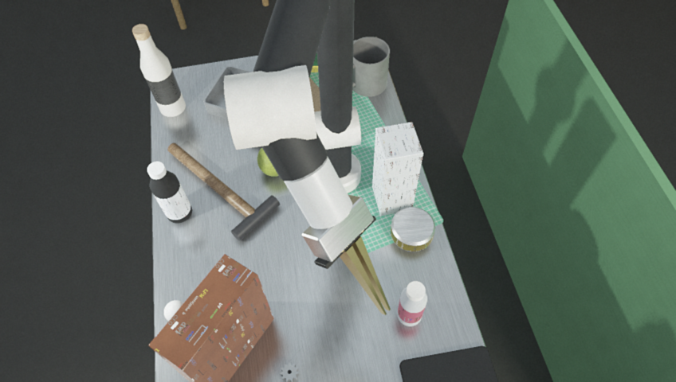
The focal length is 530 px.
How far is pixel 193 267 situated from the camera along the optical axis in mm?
1033

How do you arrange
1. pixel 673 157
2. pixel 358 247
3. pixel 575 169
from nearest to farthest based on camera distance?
pixel 358 247 < pixel 575 169 < pixel 673 157

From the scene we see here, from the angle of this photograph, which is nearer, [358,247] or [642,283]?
[358,247]

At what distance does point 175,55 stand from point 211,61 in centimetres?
16.2

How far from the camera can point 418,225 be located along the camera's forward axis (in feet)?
3.38

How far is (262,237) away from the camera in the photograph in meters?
1.06

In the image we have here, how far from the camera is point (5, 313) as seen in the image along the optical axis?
165.9 cm

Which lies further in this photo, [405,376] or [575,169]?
[575,169]

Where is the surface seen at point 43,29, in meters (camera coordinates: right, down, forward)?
(-1.299, -0.712, 2.357)

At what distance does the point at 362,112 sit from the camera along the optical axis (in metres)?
1.23

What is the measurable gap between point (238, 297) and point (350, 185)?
38.9cm

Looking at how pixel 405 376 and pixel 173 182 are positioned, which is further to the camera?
pixel 173 182

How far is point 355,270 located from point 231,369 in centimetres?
40.8

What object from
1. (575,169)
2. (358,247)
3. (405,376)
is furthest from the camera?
(575,169)

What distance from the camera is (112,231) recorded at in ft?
5.93

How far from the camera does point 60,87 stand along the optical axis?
2170 millimetres

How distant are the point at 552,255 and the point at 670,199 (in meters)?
0.49

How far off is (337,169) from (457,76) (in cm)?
126.3

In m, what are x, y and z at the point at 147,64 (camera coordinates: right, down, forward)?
(-0.394, -0.263, 1.107)

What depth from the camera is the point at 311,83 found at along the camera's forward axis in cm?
123.8

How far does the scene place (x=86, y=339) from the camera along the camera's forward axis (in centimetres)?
161.1

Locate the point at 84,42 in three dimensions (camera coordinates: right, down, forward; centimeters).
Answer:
(-109.7, -64.2, 230.8)

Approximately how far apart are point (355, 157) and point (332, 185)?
57.2 centimetres
